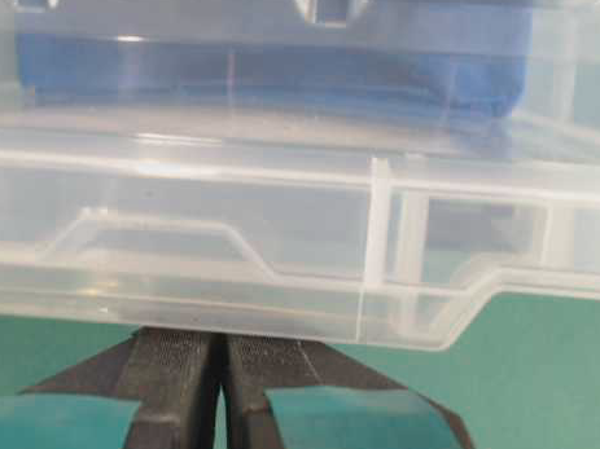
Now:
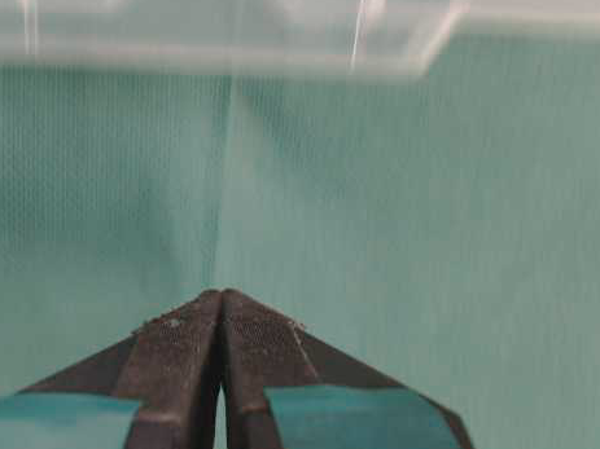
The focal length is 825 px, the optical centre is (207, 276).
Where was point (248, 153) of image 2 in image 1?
out of view
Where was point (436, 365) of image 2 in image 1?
out of view
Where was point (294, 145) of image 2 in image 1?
out of view
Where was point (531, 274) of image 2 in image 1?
out of view
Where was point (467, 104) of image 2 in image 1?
out of view
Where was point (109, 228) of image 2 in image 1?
out of view
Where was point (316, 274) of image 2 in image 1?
out of view
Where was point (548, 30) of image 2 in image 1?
out of view
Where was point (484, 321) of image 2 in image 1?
out of view
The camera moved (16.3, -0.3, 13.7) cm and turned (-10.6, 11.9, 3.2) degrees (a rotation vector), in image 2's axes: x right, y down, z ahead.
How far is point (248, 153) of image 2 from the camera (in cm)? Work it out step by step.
In image 1: out of view, so can't triangulate
Depth by eye ≈ 17.5 cm
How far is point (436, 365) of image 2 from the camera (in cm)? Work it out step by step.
In image 1: out of view, so can't triangulate
Depth by eye ≈ 19.9 cm
